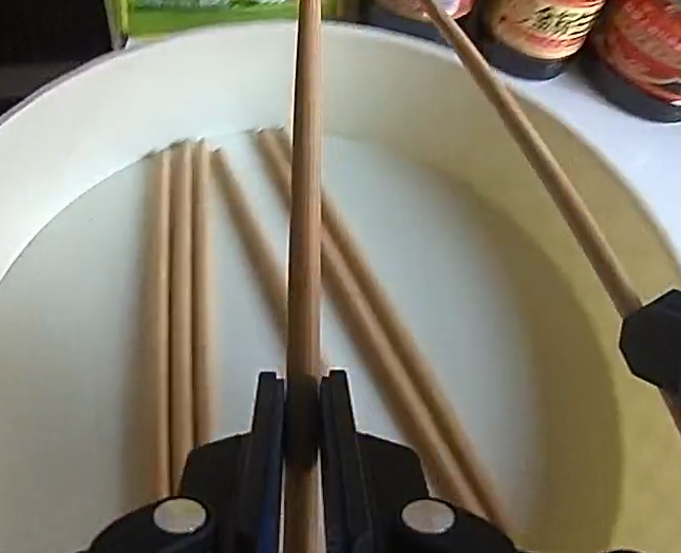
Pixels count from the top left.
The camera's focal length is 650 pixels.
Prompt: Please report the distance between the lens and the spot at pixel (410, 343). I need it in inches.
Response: The spot at pixel (410, 343) has a depth from the camera of 9.7 inches.

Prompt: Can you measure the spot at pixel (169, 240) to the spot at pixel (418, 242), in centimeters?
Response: The distance separating the spot at pixel (169, 240) and the spot at pixel (418, 242) is roughly 10.3 centimeters.

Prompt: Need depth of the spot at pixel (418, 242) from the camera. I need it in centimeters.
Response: The spot at pixel (418, 242) lies at roughly 27.2 centimeters from the camera.

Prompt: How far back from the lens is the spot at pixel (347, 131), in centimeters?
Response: The camera is separated from the spot at pixel (347, 131) by 28.7 centimeters.

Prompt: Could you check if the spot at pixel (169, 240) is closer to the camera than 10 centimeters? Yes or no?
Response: No

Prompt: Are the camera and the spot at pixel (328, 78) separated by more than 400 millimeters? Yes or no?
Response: No

